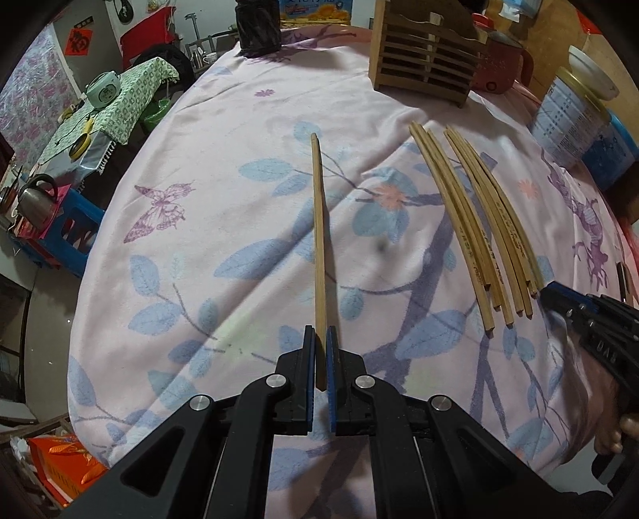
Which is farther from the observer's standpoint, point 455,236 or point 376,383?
point 455,236

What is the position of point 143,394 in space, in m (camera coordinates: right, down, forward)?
(-0.121, 0.084, 0.119)

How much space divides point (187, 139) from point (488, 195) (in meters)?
0.316

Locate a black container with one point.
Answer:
(257, 28)

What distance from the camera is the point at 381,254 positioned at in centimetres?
16.5

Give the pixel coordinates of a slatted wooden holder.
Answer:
[423, 60]

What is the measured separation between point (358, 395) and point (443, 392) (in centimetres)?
10.0

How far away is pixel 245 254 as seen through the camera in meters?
0.163

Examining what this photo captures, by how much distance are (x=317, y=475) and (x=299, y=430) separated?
0.087 metres

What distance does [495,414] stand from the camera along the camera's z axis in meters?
0.121

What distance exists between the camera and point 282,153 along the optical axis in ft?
0.657

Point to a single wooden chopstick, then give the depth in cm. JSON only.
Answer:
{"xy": [318, 239], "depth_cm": 16.6}

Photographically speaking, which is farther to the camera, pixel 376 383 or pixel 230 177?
pixel 230 177

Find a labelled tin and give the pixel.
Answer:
(567, 115)

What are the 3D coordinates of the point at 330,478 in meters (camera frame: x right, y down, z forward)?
(0.006, 0.121, 0.106)

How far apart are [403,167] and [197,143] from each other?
8.10 inches

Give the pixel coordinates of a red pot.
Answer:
[499,63]

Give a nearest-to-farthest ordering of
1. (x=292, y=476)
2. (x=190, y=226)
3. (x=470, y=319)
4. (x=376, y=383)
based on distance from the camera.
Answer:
(x=376, y=383)
(x=292, y=476)
(x=470, y=319)
(x=190, y=226)

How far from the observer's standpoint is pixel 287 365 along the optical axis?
0.085m

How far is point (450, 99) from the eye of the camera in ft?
0.833

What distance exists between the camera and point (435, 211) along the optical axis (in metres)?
0.182

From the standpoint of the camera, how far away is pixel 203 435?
0.047m

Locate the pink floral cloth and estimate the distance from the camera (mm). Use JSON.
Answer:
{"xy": [239, 132], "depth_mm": 213}
